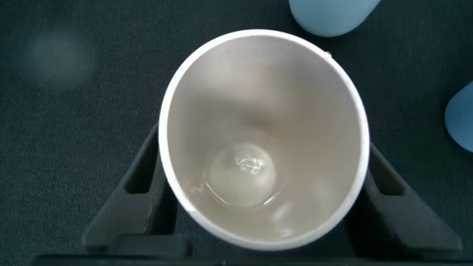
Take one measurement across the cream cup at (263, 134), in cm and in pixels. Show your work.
Physical span ≈ 7.1 cm
Edge pixels: (263, 29), (263, 250)
Apparent span = 250 − 29 = 221 px
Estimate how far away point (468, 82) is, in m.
0.193
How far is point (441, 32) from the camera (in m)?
0.204
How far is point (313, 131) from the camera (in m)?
0.106
